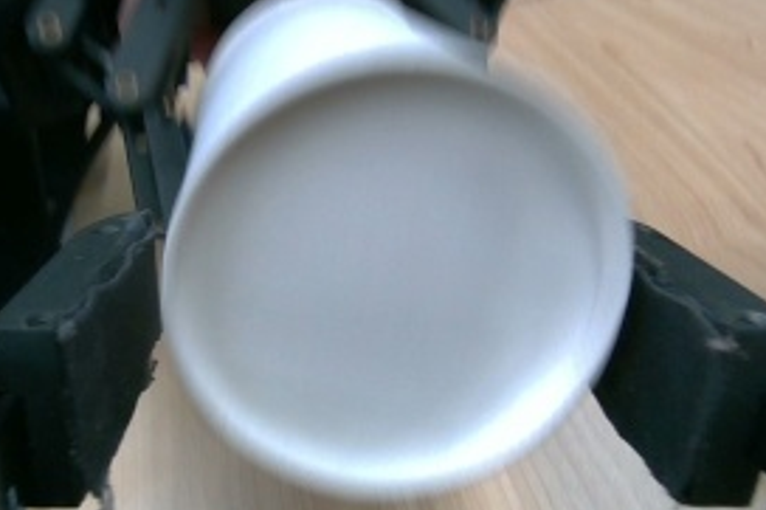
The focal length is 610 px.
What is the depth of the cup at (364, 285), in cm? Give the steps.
Physical size ~ 6.3 cm
Endpoints: (264, 462), (487, 70)
Size in the image = sqrt((487 - 264)**2 + (462 - 70)**2) = 451 px
Distance = focal length * physical size / size in the image = 610 * 6.3 / 451 = 8.5 cm
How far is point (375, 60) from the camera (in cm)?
7.5
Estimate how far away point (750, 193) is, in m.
0.266
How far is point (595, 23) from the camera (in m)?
0.398
